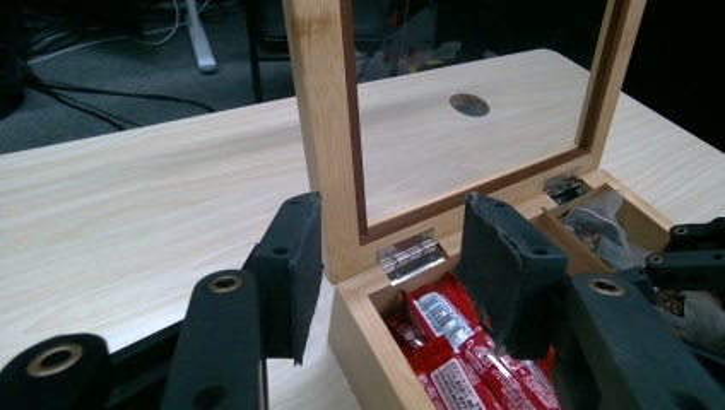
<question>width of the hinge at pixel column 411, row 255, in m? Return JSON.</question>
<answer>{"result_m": 0.019}</answer>
